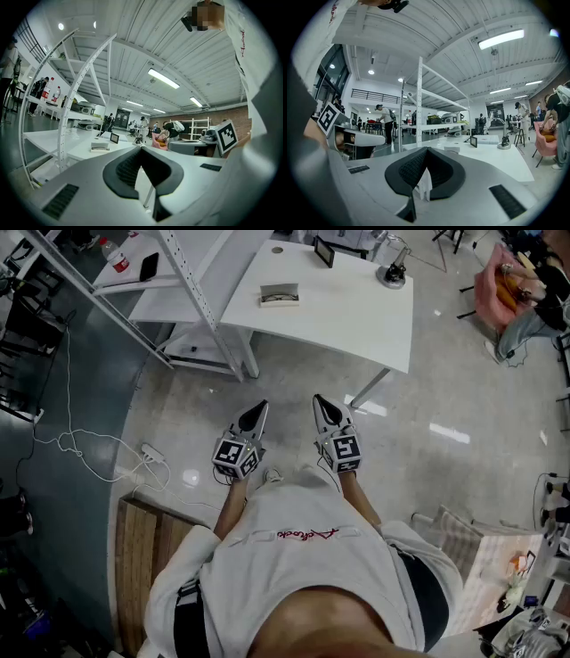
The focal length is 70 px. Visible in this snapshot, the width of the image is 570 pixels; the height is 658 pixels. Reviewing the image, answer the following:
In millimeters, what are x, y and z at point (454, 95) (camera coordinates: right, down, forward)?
(770, -517, 1844)

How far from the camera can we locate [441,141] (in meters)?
1.36

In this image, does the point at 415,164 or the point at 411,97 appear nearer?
the point at 415,164

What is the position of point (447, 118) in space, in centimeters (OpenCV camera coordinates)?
(43.9, 13.5, 152.1)

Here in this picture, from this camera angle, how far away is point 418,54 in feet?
4.99

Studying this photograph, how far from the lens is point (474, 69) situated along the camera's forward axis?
1882 millimetres

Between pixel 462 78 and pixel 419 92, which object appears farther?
pixel 462 78

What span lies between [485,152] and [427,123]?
1.06m

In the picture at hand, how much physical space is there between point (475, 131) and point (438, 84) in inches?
92.68

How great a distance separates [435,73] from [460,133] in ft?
5.29

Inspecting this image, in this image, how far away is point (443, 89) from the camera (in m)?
1.52

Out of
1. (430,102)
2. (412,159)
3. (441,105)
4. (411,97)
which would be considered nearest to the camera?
(412,159)

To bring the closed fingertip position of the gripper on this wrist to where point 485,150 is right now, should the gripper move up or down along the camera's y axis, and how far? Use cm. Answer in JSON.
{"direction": "down", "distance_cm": 30.8}

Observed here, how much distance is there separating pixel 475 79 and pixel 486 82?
3.122ft

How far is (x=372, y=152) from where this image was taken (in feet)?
0.43

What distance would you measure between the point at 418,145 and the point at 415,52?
2187 mm

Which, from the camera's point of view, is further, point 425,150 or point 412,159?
point 425,150

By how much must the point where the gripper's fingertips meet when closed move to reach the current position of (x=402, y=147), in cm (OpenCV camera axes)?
(-43.0, 52.9, 88.7)

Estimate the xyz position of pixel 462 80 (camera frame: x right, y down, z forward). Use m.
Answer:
(1.546, -1.457, 2.648)

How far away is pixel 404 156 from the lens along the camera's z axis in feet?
0.23

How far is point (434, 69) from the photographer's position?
2108mm

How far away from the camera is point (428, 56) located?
5.093 feet

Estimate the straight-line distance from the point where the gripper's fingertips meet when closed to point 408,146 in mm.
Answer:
1094

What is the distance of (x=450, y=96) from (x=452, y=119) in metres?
0.82

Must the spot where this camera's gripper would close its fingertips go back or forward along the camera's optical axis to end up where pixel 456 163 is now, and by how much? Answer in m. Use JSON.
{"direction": "back", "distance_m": 0.050}

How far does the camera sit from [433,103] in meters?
1.31

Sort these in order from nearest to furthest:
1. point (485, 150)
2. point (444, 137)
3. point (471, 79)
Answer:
1. point (485, 150)
2. point (444, 137)
3. point (471, 79)
